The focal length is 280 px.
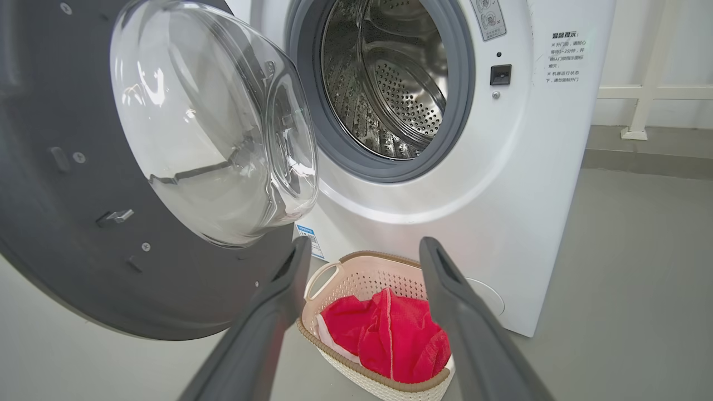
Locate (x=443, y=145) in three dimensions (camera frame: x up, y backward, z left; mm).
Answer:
(116, -410, -130)

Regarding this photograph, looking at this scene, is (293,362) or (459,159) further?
(293,362)

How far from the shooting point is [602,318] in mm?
530

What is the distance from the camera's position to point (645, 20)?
2.668ft

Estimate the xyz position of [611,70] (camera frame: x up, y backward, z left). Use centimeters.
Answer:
(54.6, -93.2, -91.3)

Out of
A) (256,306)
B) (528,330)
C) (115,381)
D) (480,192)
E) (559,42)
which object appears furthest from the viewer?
(115,381)

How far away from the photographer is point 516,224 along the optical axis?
396 millimetres

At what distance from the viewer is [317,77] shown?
552 mm

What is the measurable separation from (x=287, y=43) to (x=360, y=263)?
0.451m

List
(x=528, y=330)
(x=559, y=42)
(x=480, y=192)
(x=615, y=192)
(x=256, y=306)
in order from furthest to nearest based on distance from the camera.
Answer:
(x=615, y=192)
(x=528, y=330)
(x=480, y=192)
(x=559, y=42)
(x=256, y=306)

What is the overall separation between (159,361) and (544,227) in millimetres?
870

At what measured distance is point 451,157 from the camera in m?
0.418

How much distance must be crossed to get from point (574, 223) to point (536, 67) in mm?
658

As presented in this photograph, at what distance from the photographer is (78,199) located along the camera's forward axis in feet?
0.593

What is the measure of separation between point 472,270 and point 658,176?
91.4cm

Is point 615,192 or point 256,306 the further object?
point 615,192

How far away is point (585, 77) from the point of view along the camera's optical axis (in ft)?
0.867

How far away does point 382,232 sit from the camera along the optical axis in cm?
57.8

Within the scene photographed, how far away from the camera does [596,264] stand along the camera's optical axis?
641mm

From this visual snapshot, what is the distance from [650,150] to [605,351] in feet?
2.672

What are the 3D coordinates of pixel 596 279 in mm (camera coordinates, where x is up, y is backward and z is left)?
(-129, -609, -548)

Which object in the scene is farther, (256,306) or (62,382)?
(62,382)

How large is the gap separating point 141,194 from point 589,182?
1201 millimetres
